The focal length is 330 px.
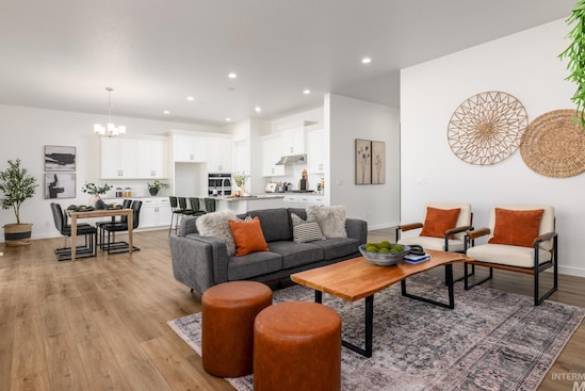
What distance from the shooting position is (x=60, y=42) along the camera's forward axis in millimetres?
4075

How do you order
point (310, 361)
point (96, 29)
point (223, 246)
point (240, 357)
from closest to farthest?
1. point (310, 361)
2. point (240, 357)
3. point (223, 246)
4. point (96, 29)

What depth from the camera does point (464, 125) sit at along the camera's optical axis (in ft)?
15.7

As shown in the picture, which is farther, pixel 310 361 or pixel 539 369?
pixel 539 369

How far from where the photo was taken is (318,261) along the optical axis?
12.7 feet

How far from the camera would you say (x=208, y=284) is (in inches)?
121

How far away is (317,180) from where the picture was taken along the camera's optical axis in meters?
8.04

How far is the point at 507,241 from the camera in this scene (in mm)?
3688

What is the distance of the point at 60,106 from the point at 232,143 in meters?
4.28

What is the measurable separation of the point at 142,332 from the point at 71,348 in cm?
47

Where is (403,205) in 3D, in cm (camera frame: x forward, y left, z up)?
(558, -183, -15)

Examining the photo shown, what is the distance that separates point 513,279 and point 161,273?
434cm

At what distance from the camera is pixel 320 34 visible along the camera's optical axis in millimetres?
4113

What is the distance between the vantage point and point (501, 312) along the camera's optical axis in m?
3.02

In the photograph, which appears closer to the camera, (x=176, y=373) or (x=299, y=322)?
(x=299, y=322)

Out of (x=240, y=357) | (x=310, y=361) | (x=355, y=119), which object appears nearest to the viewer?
(x=310, y=361)

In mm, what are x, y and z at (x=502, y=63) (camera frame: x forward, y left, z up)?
(4378, -2755, 1741)

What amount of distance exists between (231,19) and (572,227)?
15.2 ft

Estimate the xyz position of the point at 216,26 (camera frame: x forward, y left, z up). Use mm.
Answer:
(3829, 887, 1984)

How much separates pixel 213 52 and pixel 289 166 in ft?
14.5

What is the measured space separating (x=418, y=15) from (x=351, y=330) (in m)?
3.37

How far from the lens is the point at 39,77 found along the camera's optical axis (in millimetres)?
5346
